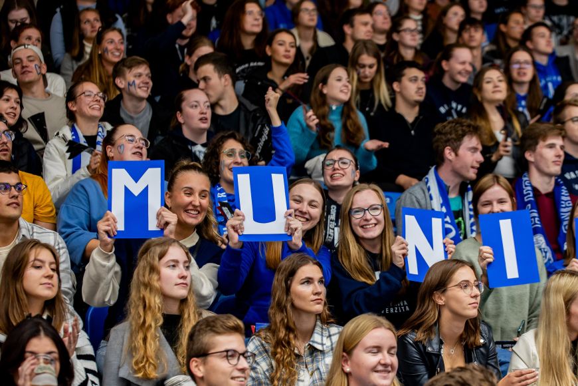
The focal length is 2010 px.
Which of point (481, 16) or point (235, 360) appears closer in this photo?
point (235, 360)

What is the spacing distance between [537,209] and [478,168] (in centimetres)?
119

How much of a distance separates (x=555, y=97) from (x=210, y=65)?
3990 mm

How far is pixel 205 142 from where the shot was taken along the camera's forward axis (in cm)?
1478

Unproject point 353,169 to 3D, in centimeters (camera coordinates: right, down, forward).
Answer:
(45, -17, 1409)

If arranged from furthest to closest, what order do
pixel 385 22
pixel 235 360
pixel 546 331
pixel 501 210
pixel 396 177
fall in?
pixel 385 22 → pixel 396 177 → pixel 501 210 → pixel 546 331 → pixel 235 360

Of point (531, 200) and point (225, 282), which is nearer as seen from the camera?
point (225, 282)

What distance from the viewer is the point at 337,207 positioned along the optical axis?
45.7 ft

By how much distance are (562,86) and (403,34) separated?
1.98m

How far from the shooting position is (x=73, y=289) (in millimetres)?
11695

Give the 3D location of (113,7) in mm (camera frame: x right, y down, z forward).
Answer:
(-1703, -1793, 19484)

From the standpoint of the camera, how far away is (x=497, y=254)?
39.8 ft

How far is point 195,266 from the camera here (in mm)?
11477

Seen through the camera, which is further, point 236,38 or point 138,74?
point 236,38

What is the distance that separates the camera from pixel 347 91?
16.2 metres

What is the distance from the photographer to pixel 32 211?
12.7 meters

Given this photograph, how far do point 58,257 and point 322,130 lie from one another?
19.6 ft

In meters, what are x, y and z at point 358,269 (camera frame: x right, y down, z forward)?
(0.43, 0.47, 12.31)

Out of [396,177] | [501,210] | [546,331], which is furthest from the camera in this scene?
[396,177]

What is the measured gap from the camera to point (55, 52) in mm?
17953

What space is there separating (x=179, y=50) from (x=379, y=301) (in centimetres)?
687

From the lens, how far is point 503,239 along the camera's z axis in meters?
12.2

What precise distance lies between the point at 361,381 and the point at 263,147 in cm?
611
